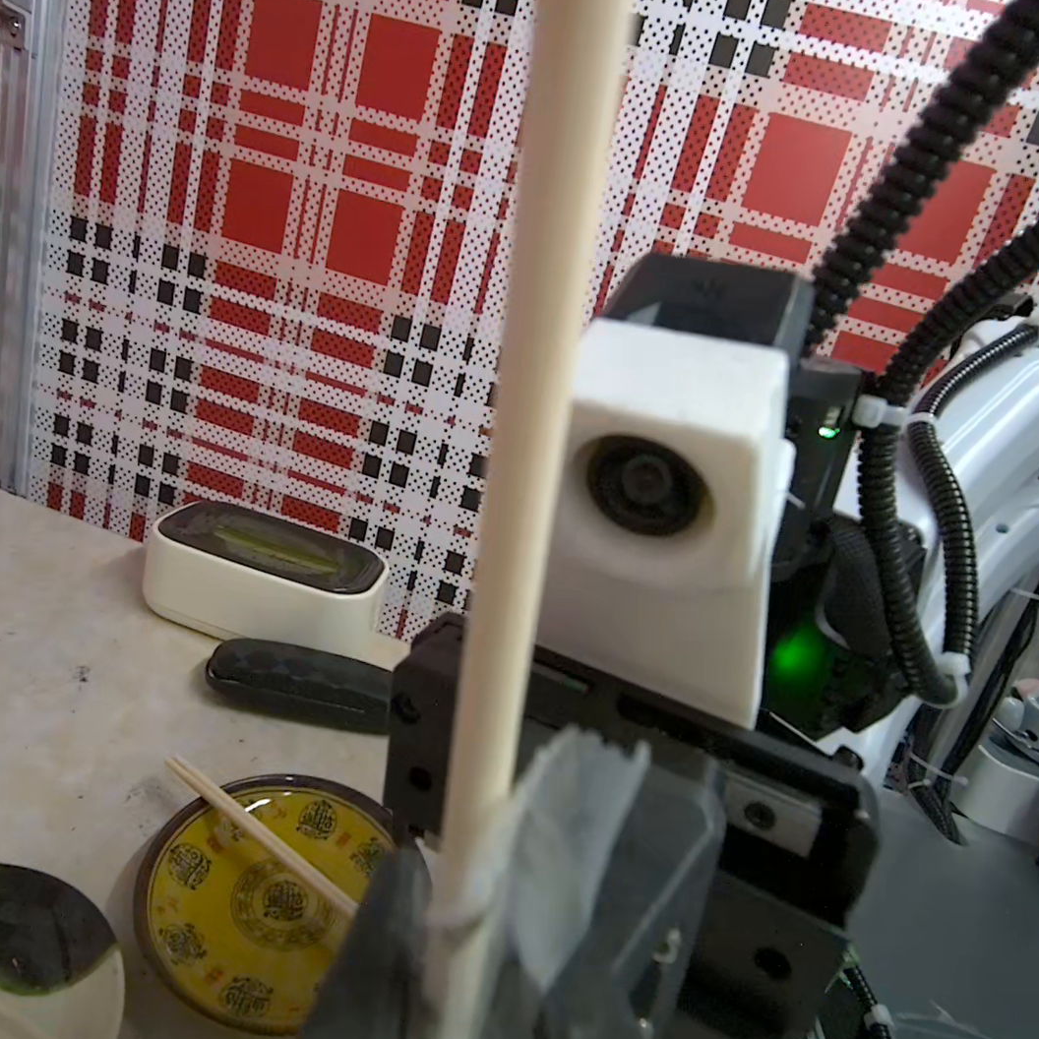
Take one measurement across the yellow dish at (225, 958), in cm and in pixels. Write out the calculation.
True span ≈ 13.0 cm
Opposite edges: (190, 1007), (302, 776)
Span in the image = sqrt((302 - 190)^2 + (1007 - 776)^2) = 257 px
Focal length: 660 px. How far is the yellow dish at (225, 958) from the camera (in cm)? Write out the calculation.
Depth = focal length * true span / span in the image = 660 * 13.0 / 257 = 33.4 cm
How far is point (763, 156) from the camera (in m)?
0.560
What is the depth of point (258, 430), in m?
0.702
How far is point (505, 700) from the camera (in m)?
0.063
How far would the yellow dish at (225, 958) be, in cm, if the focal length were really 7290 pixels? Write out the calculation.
Depth = focal length * true span / span in the image = 7290 * 13.0 / 257 = 368.8 cm
